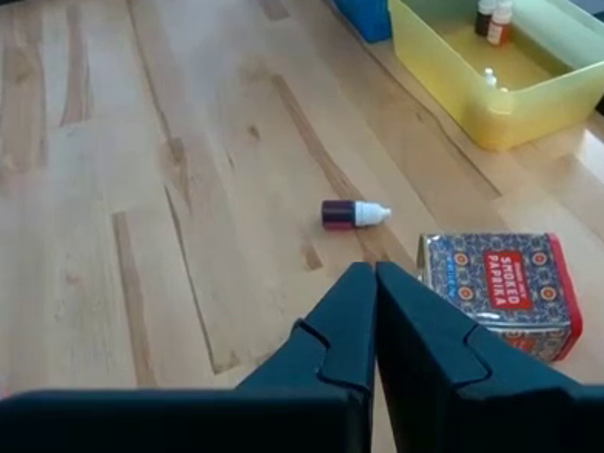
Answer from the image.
The point at column 529, row 221 and the point at column 59, row 125: which of them is farther from the lens?
Answer: the point at column 59, row 125
What's the z-distance of the point at column 573, row 167 from the camera, in millimeters? A rough figure will do.
Answer: about 373 mm
depth of the point at column 452, row 384
Answer in millimeters. A rough figure will do.
Answer: about 62 mm
What's the distance to the point at column 318, row 398 from the camera position, in millimeters? A rough figure will do.
Answer: about 35 mm
Range to the point at column 207, row 208, in millimeters? A rough figure will do.
Answer: about 388 mm
Could you estimate how far the point at column 384, row 234 is from the camera, in millimeters? A rough figure will do.
Answer: about 355 mm
